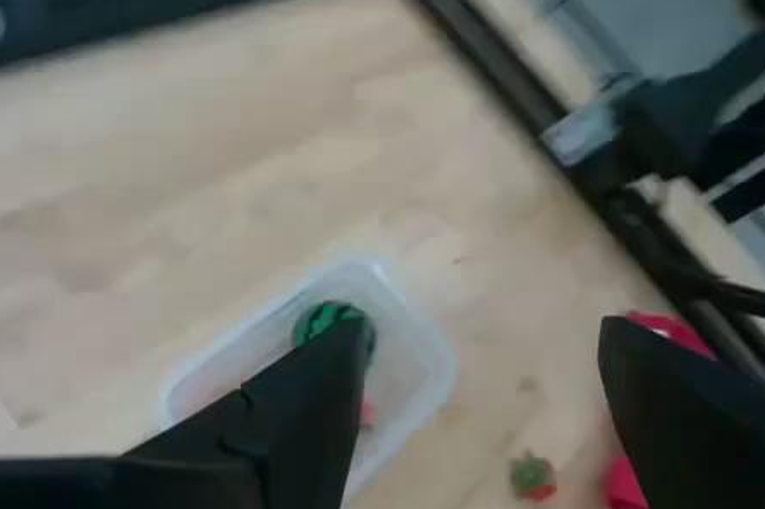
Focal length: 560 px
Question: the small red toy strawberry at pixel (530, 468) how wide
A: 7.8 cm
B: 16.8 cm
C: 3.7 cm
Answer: C

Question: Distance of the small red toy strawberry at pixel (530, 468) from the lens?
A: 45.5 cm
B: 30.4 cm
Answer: A

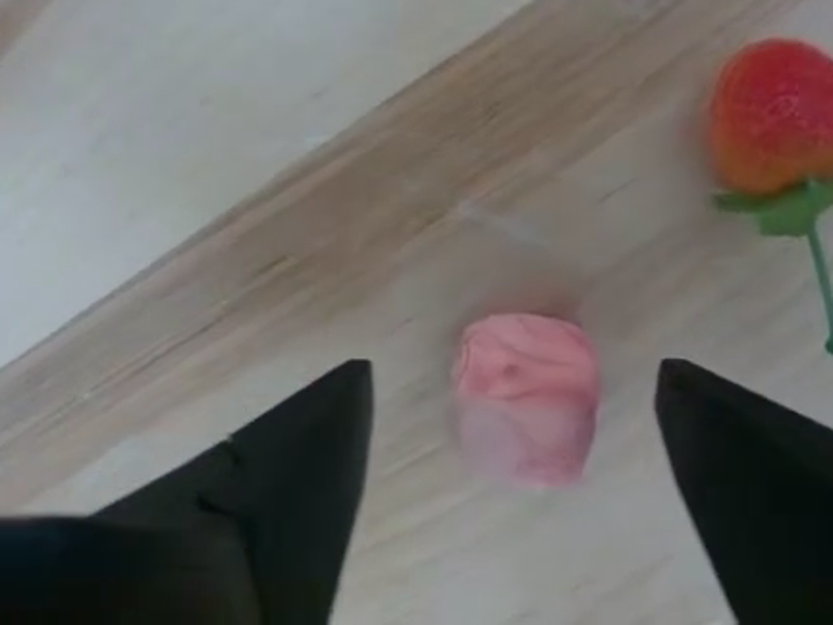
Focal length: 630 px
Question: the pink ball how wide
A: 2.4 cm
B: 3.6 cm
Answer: A

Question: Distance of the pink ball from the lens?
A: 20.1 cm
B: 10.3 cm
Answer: B

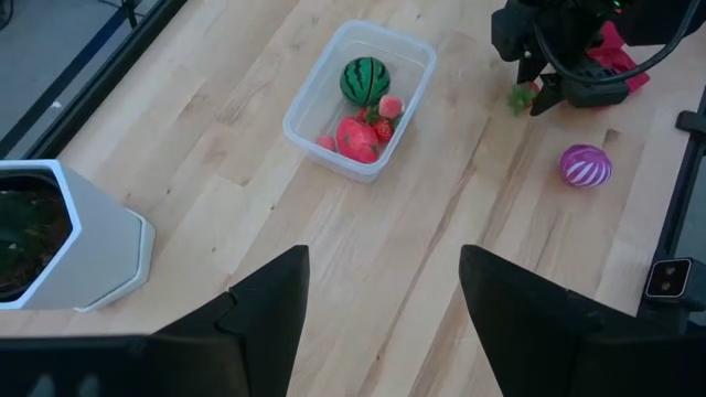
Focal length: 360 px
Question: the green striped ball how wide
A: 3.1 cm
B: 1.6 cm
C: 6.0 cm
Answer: C

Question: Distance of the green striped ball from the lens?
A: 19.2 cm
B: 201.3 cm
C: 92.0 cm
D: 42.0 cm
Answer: D

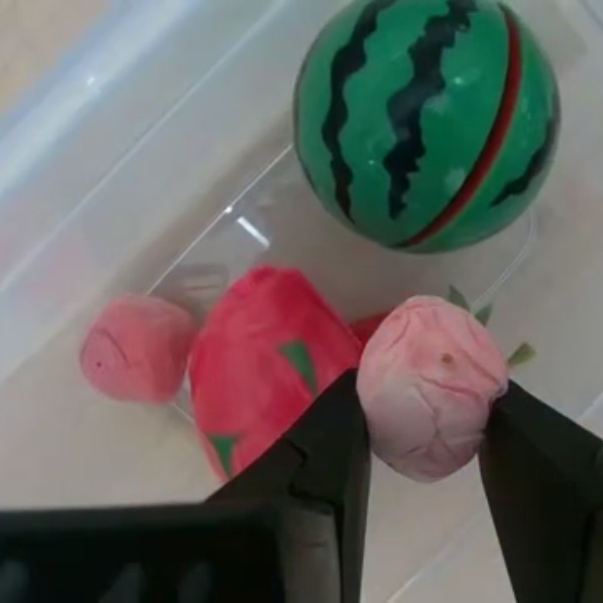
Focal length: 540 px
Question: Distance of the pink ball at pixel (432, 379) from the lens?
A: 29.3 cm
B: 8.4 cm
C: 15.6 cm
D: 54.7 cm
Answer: B

